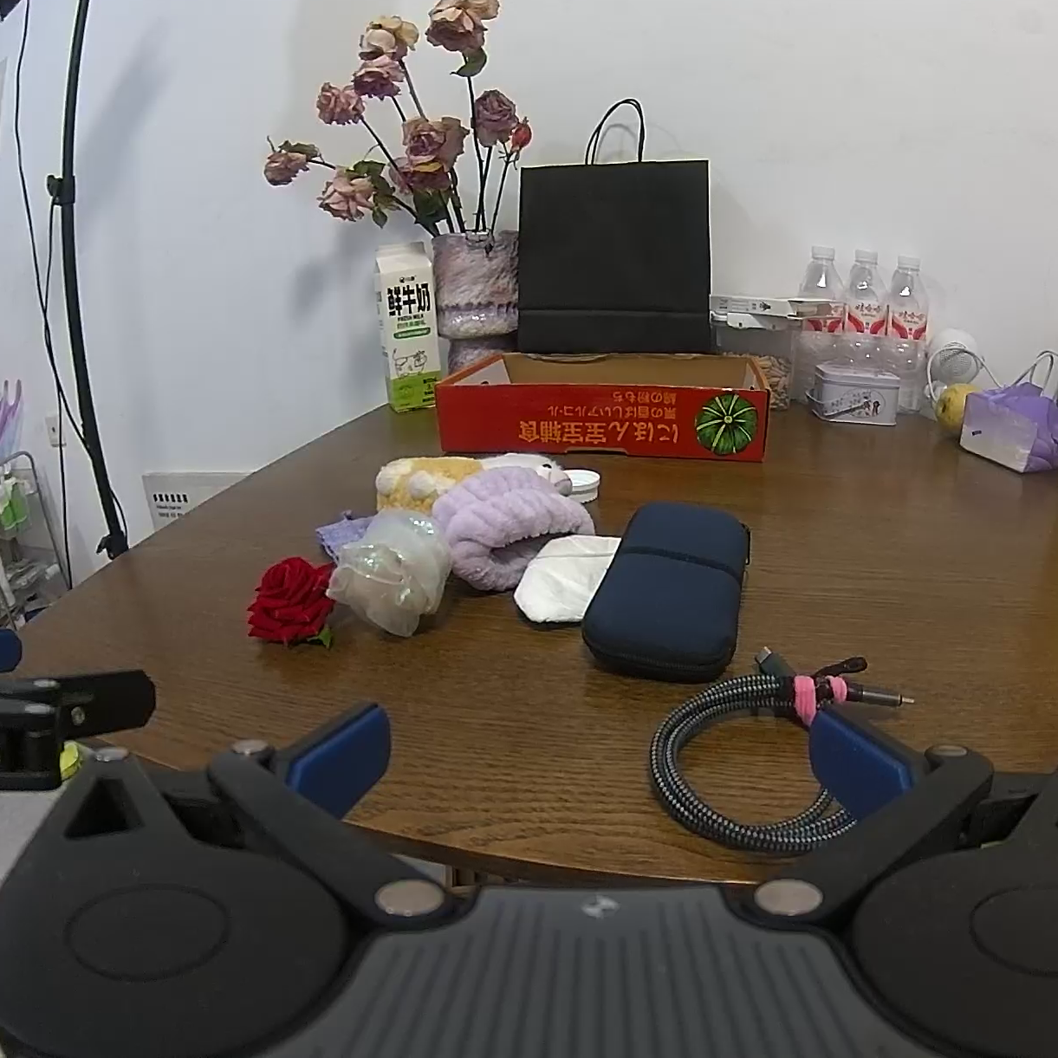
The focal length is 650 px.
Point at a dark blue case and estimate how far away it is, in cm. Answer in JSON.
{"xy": [665, 610], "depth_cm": 30.9}
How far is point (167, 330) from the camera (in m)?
1.045
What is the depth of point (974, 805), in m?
0.074
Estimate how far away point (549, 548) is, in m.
0.379
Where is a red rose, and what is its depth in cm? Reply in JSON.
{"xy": [289, 610], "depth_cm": 32.1}
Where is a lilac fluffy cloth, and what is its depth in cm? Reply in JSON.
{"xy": [496, 516], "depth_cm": 35.6}
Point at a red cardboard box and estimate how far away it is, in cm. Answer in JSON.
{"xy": [684, 406], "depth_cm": 58.9}
